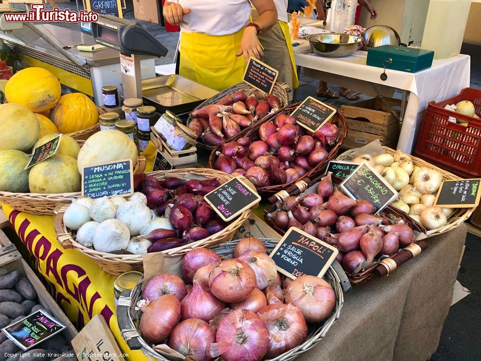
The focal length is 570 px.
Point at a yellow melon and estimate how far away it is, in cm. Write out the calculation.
Position in the image: (33, 89)
Edges: (5, 86), (60, 92)
Apparent size = sqrt((60 - 5)^2 + (92 - 86)^2) = 55 px
Physical size ≈ 18.8 cm
Distance from the camera = focal length * physical size / apparent size = 570 * 18.8 / 55 = 194.8 cm
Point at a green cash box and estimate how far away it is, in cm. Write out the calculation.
Position in the image: (400, 58)
Edges: (367, 56), (432, 60)
Apparent size = sqrt((432 - 367)^2 + (60 - 56)^2) = 65 px
Physical size ≈ 29.0 cm
Distance from the camera = focal length * physical size / apparent size = 570 * 29.0 / 65 = 254.3 cm
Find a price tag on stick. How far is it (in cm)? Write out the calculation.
Position in the image: (302, 254)
Edges: (272, 251), (335, 258)
Apparent size = sqrt((335 - 272)^2 + (258 - 251)^2) = 63 px
Physical size ≈ 15.3 cm
Distance from the camera = focal length * physical size / apparent size = 570 * 15.3 / 63 = 138.4 cm
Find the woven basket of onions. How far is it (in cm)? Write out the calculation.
Position in the image: (146, 220)
Edges: (58, 238), (250, 210)
Apparent size = sqrt((250 - 58)^2 + (238 - 210)^2) = 194 px
Physical size ≈ 48.8 cm
Distance from the camera = focal length * physical size / apparent size = 570 * 48.8 / 194 = 143.4 cm
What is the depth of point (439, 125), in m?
2.490
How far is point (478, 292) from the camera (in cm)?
225.6
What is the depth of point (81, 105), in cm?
196.8
